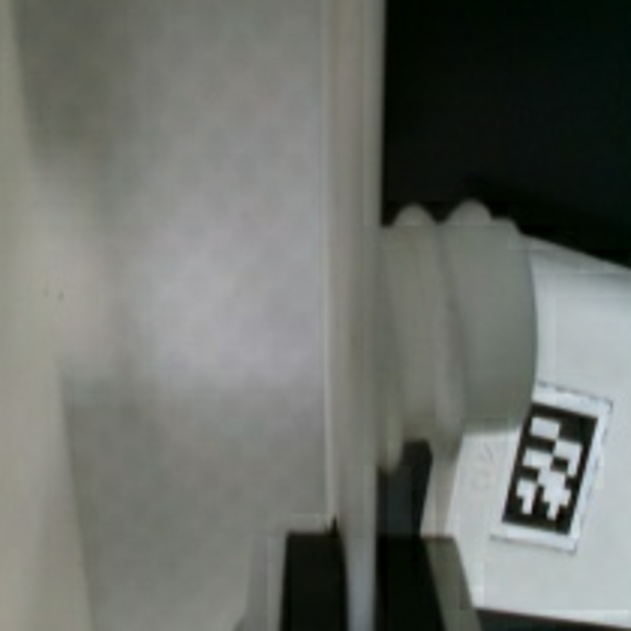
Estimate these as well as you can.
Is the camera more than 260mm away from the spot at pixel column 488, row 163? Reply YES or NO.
NO

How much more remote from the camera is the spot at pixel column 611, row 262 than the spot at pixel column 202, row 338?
around 25mm

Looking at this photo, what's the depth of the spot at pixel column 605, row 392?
around 117mm

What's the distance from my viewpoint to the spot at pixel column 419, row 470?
around 125mm

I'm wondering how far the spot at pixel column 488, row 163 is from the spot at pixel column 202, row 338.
around 70mm

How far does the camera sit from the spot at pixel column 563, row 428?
around 118mm

